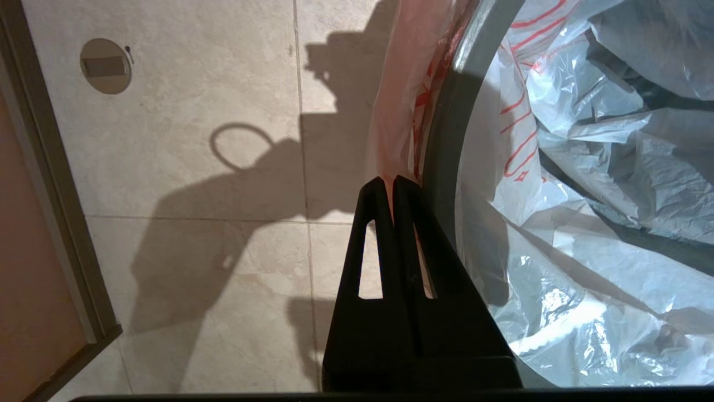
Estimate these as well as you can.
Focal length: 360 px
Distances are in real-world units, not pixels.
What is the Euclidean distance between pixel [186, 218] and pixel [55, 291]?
Approximately 0.175 metres.
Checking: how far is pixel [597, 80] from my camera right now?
Approximately 0.262 metres.
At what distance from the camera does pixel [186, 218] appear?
Approximately 0.471 metres.
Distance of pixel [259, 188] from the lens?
Approximately 0.449 metres.
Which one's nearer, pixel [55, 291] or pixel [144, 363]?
Pixel [55, 291].
